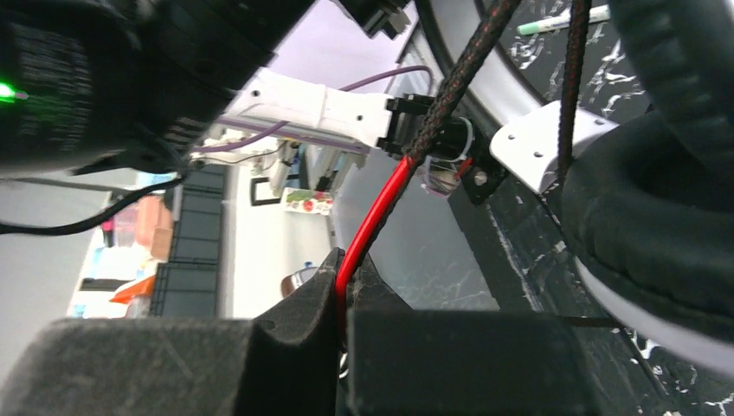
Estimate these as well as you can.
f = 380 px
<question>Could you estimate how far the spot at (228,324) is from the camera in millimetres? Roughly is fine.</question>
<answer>Around 33 mm.</answer>
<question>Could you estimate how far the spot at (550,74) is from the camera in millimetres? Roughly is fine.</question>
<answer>Around 424 mm.</answer>
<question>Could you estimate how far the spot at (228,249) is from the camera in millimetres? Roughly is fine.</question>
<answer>Around 2423 mm.</answer>
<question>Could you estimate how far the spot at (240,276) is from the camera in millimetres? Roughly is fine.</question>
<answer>Around 2339 mm.</answer>
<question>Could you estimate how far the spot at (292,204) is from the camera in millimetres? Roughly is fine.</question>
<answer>Around 1022 mm.</answer>
